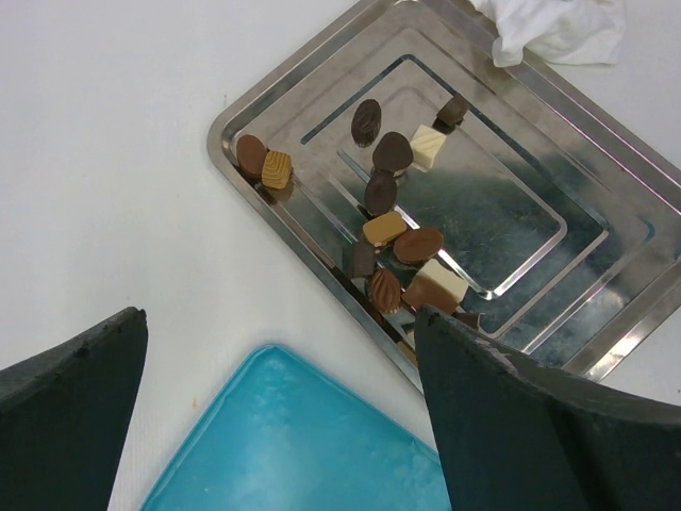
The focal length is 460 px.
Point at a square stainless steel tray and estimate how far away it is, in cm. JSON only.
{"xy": [577, 223], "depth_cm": 35.1}
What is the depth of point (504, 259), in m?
0.351
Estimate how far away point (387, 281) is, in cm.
34.3
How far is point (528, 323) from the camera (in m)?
0.337
